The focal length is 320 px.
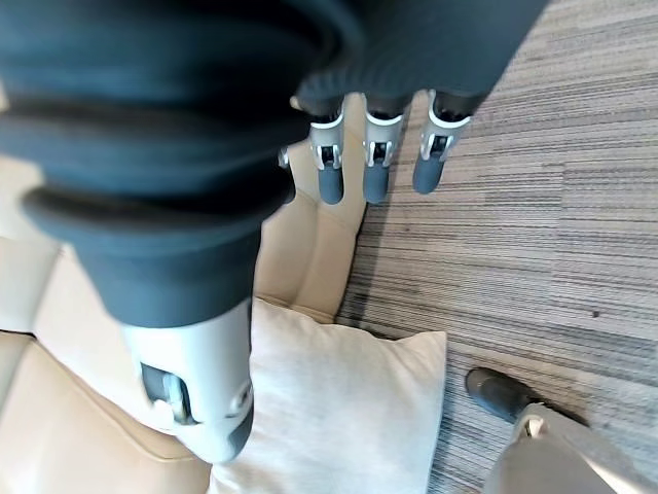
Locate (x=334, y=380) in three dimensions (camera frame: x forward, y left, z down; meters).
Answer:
(0.439, -0.029, 0.161)

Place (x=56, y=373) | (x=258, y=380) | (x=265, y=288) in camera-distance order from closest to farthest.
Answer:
1. (x=258, y=380)
2. (x=265, y=288)
3. (x=56, y=373)

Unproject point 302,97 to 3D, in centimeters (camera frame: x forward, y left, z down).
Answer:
(7.6, 0.2, -3.8)

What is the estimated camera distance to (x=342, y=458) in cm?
42.5

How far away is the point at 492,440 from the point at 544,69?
706mm

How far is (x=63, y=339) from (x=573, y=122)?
1.046 m

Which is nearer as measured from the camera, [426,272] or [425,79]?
[425,79]

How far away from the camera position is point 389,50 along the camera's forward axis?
0.062 meters

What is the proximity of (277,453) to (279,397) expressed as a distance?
6.4 cm

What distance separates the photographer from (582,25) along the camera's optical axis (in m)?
0.627

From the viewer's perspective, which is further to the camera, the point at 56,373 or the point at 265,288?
the point at 56,373

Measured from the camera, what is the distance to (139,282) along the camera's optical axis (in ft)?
0.177

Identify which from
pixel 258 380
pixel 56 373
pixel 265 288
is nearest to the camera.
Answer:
pixel 258 380

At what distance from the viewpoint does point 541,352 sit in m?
0.533

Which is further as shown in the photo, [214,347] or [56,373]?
[56,373]

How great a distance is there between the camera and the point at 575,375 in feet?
1.654

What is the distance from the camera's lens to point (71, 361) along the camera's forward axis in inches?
23.21

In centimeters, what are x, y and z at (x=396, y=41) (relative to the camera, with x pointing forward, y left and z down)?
(6.0, -1.5, -4.1)

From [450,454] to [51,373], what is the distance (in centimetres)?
75.2

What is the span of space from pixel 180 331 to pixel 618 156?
75.2cm

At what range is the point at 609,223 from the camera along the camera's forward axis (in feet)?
1.739

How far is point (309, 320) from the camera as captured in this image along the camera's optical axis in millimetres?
482

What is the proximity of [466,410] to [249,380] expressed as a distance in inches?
23.33
